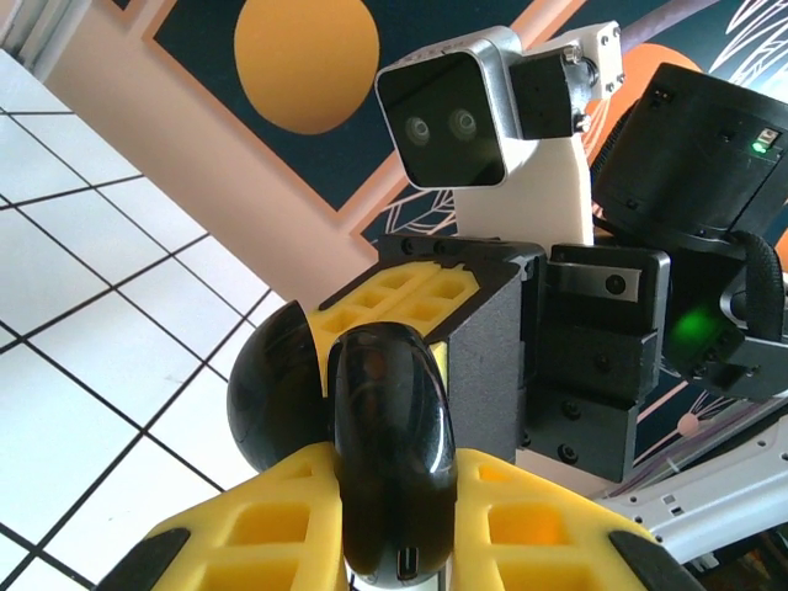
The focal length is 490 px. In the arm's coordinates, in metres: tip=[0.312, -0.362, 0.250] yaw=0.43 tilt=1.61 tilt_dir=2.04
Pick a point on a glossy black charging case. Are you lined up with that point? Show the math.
Glossy black charging case: pixel (393, 431)
Spot straight below the gripper: below the image
Offset right in the image ≈ -0.014 m
Offset up in the image ≈ -0.011 m, after correcting for the viewing angle (in raw pixels, the point is above the landing spot)
Image right, in the arm's axes = (cos(yaw), sin(yaw)) = (cos(0.43), sin(0.43)) = (0.909, 0.417)
Image up, in the arm's axes = (-sin(yaw), cos(yaw)) = (-0.417, 0.909)
Move = offset right · image right + offset up · image up = -0.014 · (0.909, 0.417) + (-0.011) · (-0.417, 0.909) = (-0.008, -0.016) m
Goal = tip + move = (0.312, -0.362) + (-0.008, -0.016) = (0.304, -0.378) m
Distance to move = √((-0.008)² + (-0.016)²) = 0.018 m
Lined up (within 0.02 m)? 0.018 < 0.02, so yes
